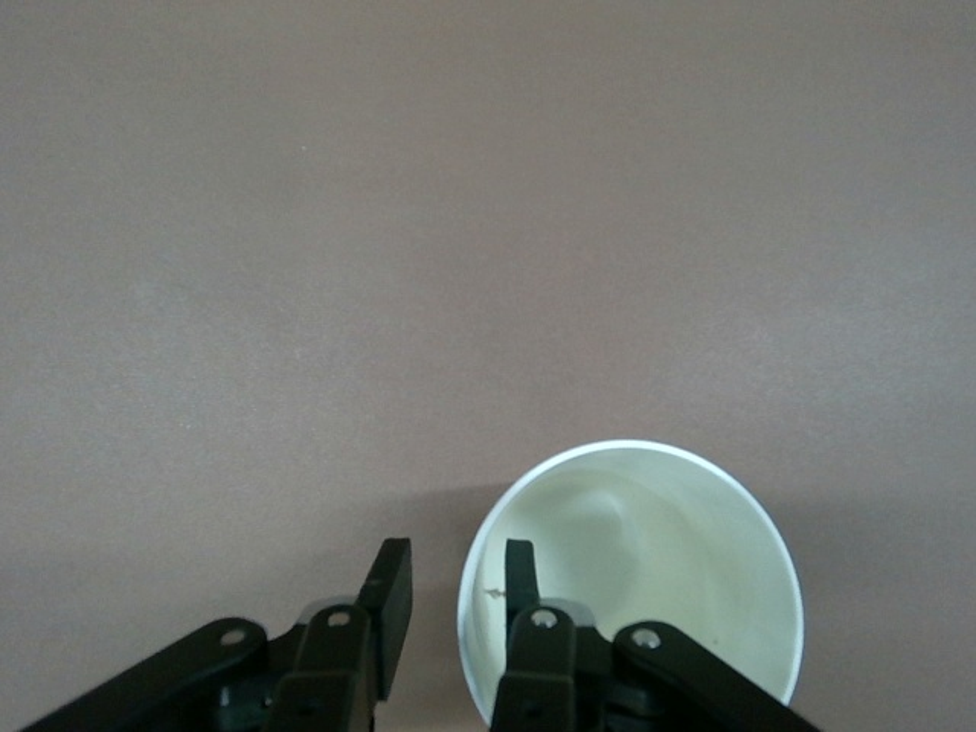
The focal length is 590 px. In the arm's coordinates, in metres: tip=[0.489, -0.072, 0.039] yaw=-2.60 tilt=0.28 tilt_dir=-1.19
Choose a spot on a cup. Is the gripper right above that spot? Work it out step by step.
Cup: at (654, 565)
Spot straight below the gripper: (455, 596)
Gap right in the picture ≈ 0.066 m
Gap up in the picture ≈ 0.003 m
Picture right, in the arm's axes = (cos(yaw), sin(yaw)) = (cos(-2.60), sin(-2.60)) = (-0.857, -0.516)
Picture up, in the arm's axes = (-sin(yaw), cos(yaw)) = (0.516, -0.857)
Move = gap right × picture right + gap up × picture up = 0.066 × (-0.857, -0.516) + 0.003 × (0.516, -0.857) = (-0.055, -0.037) m
Target = tip + move = (0.489, -0.072) + (-0.055, -0.037) = (0.434, -0.109) m
Length of the move = √((-0.055)² + (-0.037)²) = 0.066 m
Lined up (within 0.02 m)? 0.066 ≥ 0.02, so no
